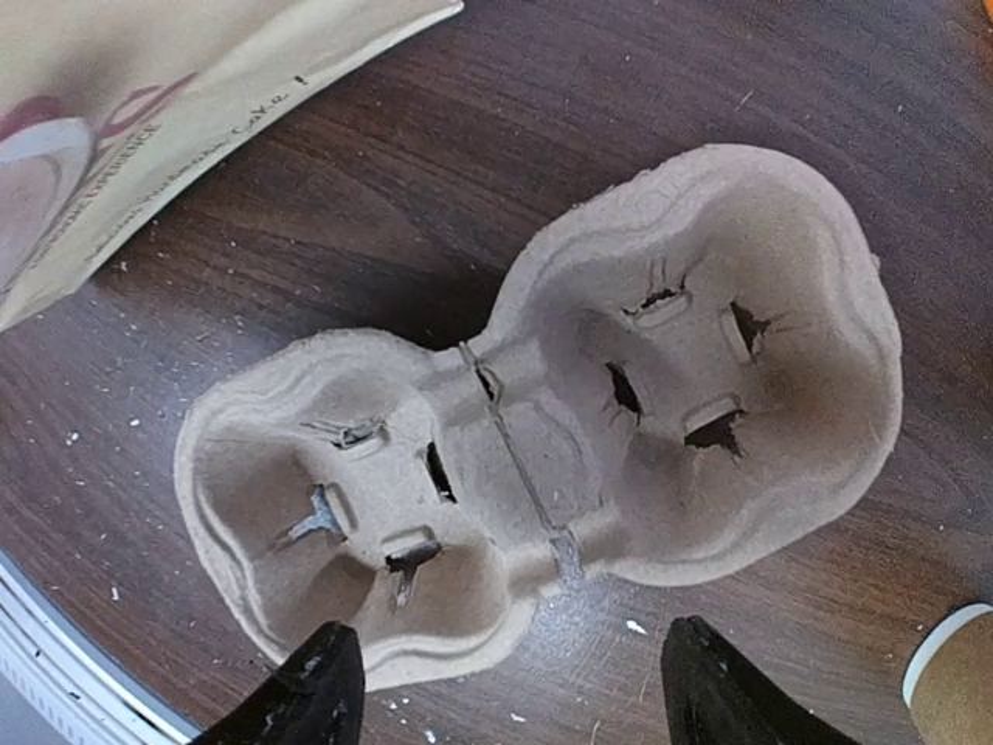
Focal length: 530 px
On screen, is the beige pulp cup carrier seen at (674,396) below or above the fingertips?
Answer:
In the image, the beige pulp cup carrier seen at (674,396) is above the fingertips.
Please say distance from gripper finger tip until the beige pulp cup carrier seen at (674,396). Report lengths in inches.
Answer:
Around 4 inches to the beige pulp cup carrier seen at (674,396).
